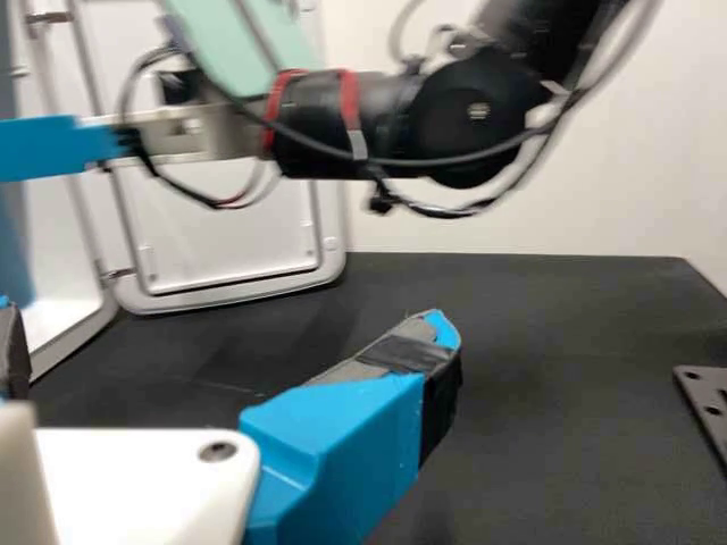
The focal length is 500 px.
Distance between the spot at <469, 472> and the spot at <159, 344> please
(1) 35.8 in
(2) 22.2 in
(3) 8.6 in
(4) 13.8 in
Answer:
4
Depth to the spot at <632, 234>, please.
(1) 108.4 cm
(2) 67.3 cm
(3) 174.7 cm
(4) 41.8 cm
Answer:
2
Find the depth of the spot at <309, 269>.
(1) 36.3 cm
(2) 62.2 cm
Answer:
2
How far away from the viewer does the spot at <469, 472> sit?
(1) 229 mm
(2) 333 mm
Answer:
2
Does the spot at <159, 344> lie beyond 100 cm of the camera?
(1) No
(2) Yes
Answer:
1
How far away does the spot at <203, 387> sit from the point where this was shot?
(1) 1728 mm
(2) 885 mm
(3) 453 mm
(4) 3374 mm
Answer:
3
